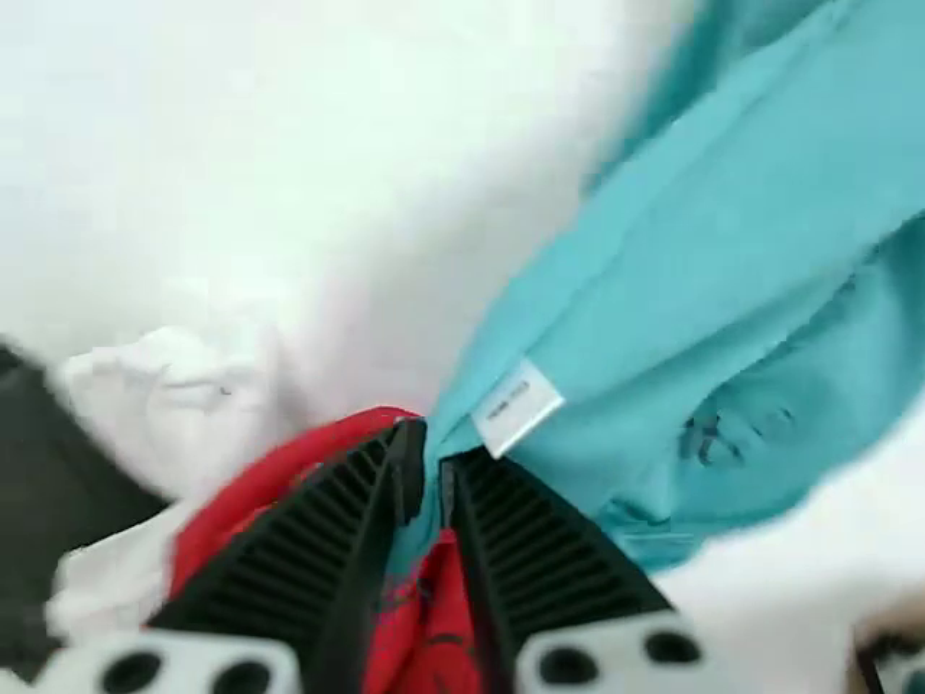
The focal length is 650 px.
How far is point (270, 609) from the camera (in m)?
0.082
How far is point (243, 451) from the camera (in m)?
0.264
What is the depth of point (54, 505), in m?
0.288
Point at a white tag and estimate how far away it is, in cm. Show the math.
Pixel: (525, 398)
Edge pixels: (482, 434), (546, 378)
Apparent size = √((546 - 482)² + (434 - 378)²) = 85 px
Actual size ≈ 1.5 cm
Distance = focal length × actual size / apparent size = 650 × 1.5 / 85 = 11.5 cm
